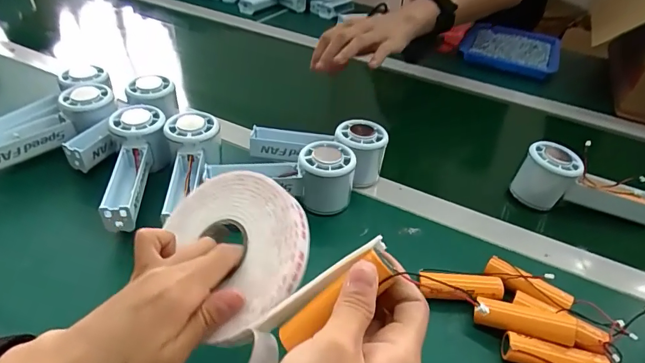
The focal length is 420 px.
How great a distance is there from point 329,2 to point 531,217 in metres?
0.664

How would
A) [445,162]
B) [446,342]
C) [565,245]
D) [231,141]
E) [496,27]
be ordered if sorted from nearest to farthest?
[446,342] → [565,245] → [231,141] → [496,27] → [445,162]

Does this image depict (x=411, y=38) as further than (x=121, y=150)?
Yes

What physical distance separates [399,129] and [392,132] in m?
0.017

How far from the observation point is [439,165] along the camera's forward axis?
3.244 feet

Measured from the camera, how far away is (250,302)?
0.800 feet

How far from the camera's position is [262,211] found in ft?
0.877

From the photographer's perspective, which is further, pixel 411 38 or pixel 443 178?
pixel 443 178

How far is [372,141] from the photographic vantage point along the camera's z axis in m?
0.448

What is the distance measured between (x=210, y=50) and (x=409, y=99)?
0.443 m

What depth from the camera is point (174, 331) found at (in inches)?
8.87

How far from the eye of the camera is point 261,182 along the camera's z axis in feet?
0.911

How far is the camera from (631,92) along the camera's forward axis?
61.8 centimetres

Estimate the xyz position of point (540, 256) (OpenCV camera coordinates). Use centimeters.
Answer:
(21.8, 7.5, 41.9)

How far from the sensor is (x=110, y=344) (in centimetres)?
21.9

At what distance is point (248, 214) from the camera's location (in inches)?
10.70

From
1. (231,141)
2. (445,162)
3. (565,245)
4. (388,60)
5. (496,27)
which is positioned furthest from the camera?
(445,162)

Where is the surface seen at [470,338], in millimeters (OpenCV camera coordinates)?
(121, 128, 341)

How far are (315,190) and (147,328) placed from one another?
22.4 cm

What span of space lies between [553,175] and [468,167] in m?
0.546

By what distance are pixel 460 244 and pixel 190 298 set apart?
0.932 ft

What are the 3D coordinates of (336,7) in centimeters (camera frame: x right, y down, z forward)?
(3.1, -37.9, 90.8)

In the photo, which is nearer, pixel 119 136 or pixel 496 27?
pixel 119 136
